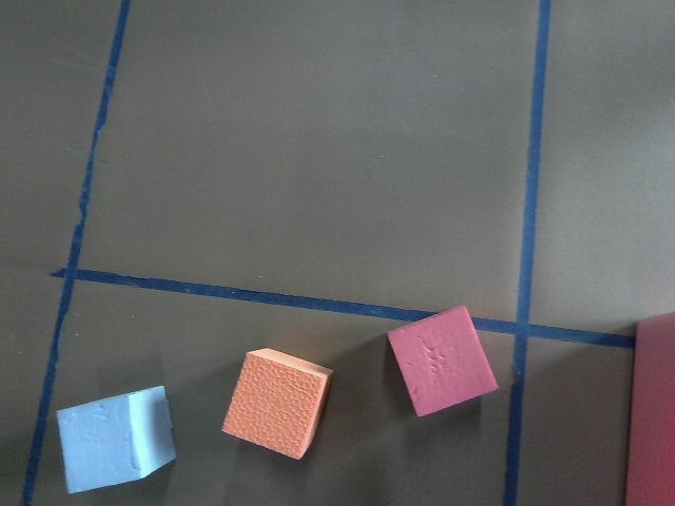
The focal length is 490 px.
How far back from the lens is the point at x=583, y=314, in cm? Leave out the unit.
39.6
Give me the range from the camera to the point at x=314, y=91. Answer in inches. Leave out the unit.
17.6
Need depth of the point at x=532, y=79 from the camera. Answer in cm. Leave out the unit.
42.8
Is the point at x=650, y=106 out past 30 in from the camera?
No
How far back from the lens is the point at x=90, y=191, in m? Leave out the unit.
0.455
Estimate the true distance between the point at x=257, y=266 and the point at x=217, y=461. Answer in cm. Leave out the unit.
16.7
